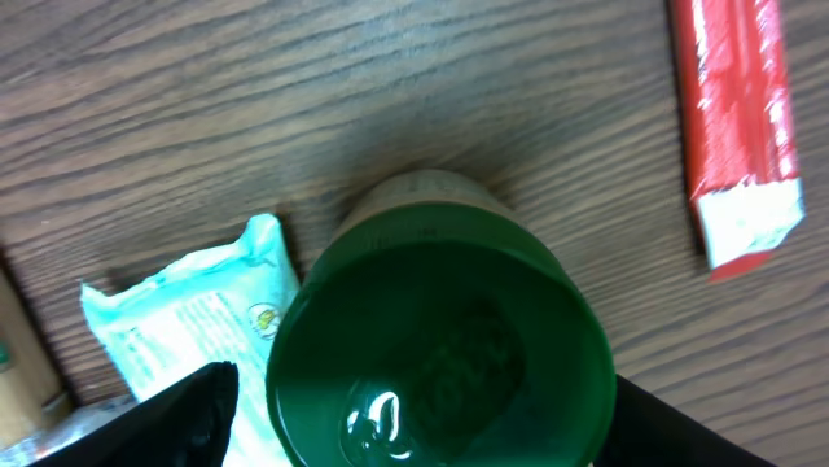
gap fingertips the packet seen at (741,153): 131 mm.
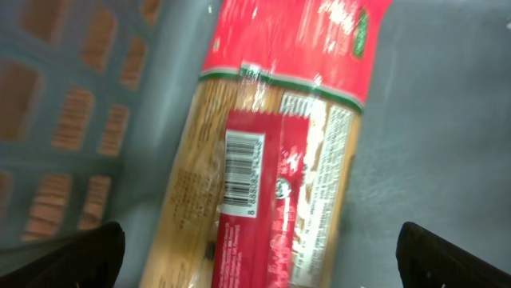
gap fingertips the white barcode label seen at (243,143): 36 mm.
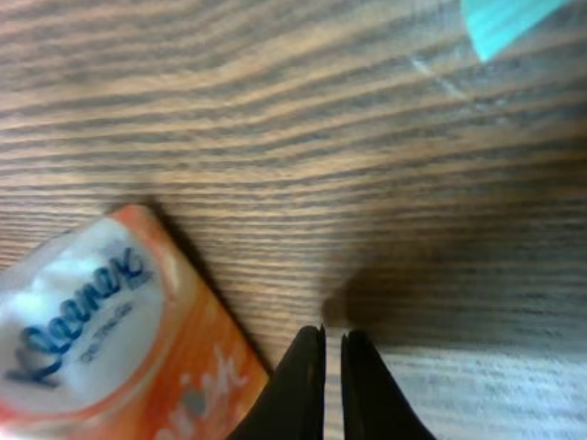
gap fingertips the small packet seen at (94,350): 46 mm.
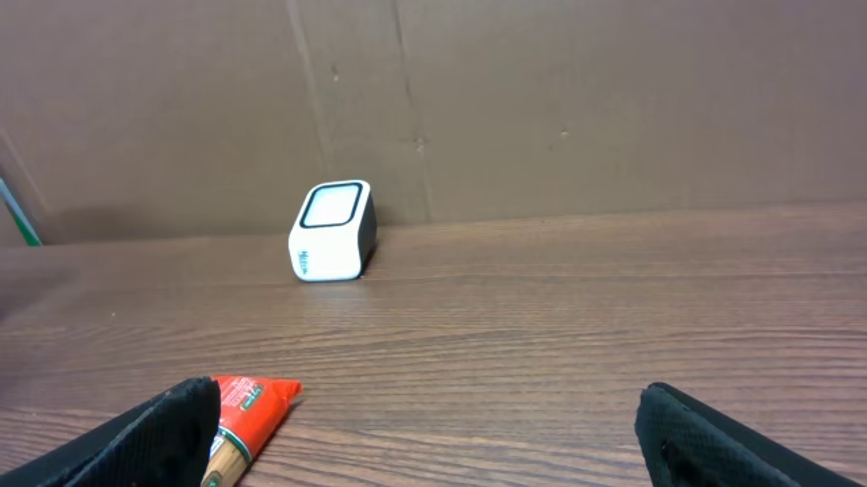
gap fingertips the white barcode scanner seen at (332,237): 437 mm.
